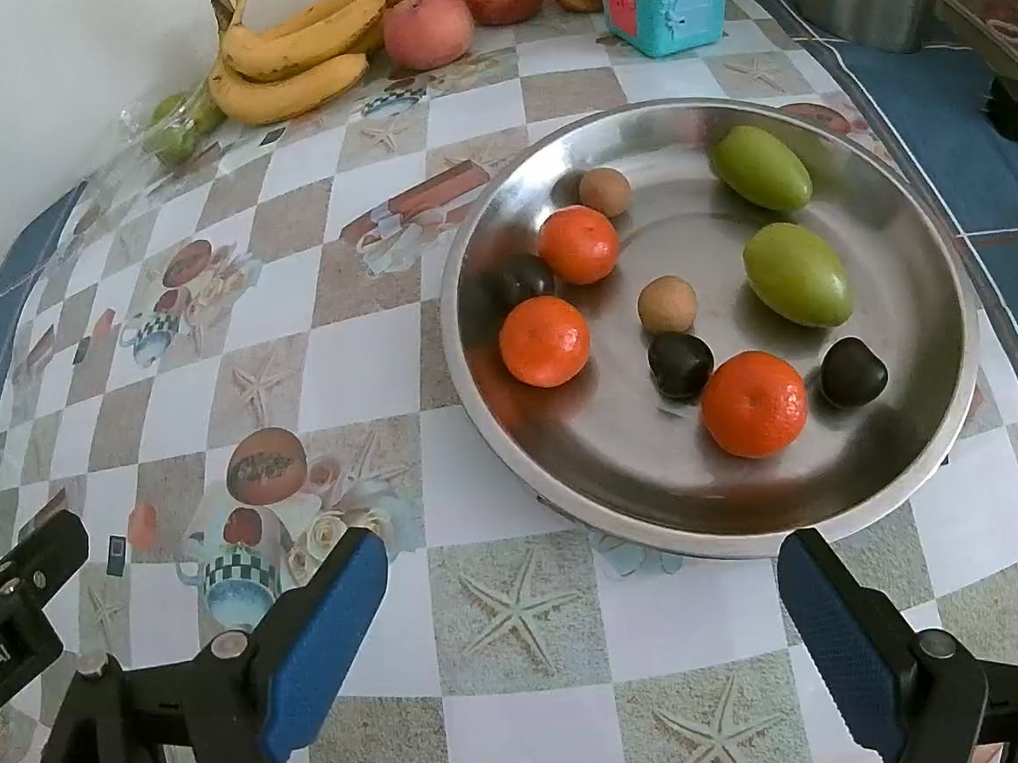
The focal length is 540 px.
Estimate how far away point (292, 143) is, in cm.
34.7
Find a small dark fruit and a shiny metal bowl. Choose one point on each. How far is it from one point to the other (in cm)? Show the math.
Small dark fruit: pixel (679, 361), depth ≈ 20.9 cm
Shiny metal bowl: pixel (626, 459), depth ≈ 21.2 cm
Offset across the image ≈ 4.4 cm
Depth offset = 21.2 - 20.9 = 0.3 cm
Distance = √(offset across the image² + depth offset²) = √(4.4² + 0.3²) = 4.4 cm
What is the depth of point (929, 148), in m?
0.273
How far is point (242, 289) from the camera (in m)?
0.289
